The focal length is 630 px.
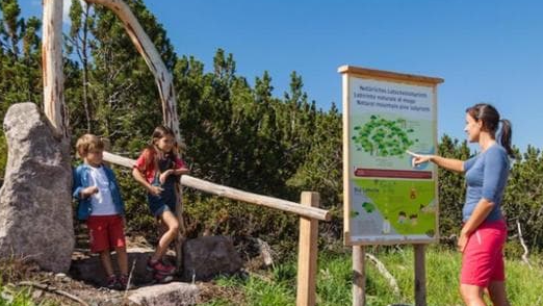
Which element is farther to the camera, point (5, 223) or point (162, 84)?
point (162, 84)

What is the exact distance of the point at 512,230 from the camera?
46.3 ft

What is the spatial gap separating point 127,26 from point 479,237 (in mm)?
4290

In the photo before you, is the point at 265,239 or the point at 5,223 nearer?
the point at 5,223

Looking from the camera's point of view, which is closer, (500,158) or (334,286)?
(500,158)

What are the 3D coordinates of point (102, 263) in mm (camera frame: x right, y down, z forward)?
(-1512, 995, 5756)

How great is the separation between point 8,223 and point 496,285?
3.73 metres

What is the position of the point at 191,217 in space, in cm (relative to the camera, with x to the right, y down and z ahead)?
(-93, 75, 747)

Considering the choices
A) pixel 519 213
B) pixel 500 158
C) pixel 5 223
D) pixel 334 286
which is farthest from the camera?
pixel 519 213

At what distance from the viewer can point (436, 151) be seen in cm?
563

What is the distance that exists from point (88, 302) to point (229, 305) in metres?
1.18

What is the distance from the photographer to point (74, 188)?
5.65 m

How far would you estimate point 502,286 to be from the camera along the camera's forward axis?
427 cm

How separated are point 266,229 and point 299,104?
1278 centimetres

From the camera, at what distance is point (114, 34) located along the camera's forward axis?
25.5ft

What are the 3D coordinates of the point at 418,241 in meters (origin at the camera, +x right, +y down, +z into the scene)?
(1.27, 0.77, 5.39)

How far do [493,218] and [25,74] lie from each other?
18.5 feet

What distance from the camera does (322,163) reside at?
13253 mm

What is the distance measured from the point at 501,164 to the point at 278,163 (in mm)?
5258

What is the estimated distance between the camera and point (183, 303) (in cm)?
530

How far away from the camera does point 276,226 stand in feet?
26.4

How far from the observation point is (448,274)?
714 cm

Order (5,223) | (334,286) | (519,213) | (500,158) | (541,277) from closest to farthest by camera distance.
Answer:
(500,158) < (5,223) < (334,286) < (541,277) < (519,213)
